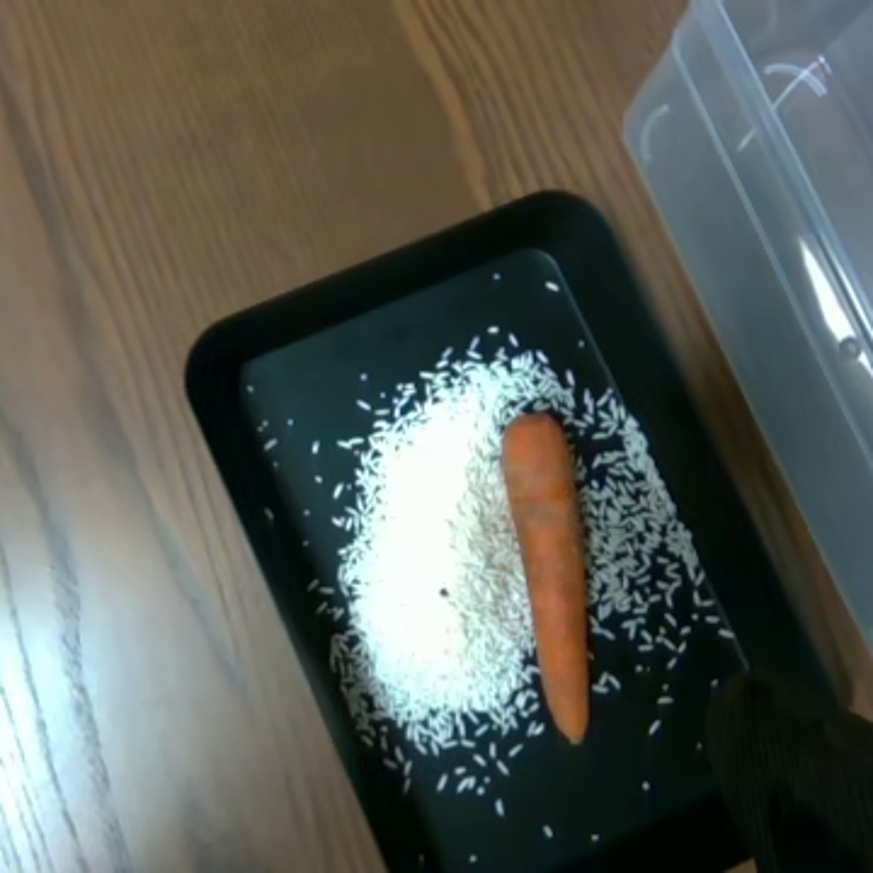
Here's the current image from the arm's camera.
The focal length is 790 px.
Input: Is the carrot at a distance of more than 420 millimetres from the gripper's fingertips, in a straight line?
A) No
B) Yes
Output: A)
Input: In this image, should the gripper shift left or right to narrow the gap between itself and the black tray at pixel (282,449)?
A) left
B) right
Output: A)
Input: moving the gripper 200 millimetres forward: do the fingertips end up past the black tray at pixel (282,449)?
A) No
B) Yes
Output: A)
